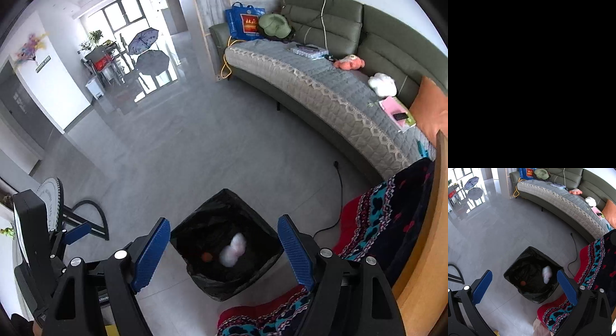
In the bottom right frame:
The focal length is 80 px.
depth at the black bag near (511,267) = 55.6 centimetres.
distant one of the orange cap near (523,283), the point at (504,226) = The point at (504,226).
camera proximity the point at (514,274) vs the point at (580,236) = The point at (514,274).
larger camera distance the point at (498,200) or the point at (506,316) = The point at (498,200).
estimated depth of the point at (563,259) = 85.2 centimetres.
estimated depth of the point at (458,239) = 88.6 centimetres.
